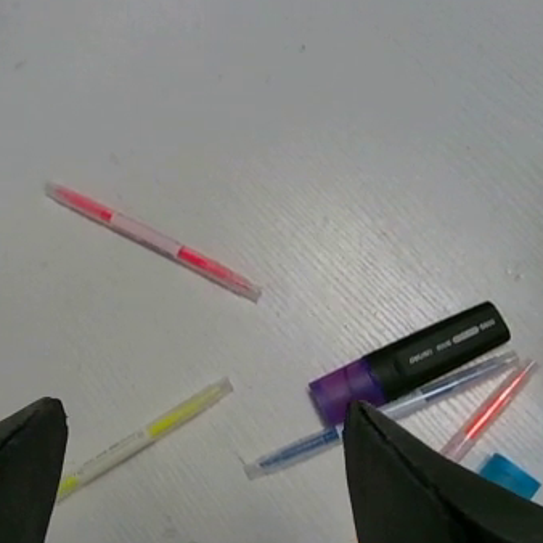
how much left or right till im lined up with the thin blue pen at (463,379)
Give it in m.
0.126 right
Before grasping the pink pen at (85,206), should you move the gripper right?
No.
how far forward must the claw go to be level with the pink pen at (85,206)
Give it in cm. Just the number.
22.7
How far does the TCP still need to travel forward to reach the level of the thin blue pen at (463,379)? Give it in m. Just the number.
0.110
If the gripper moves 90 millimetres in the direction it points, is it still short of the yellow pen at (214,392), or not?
Yes.
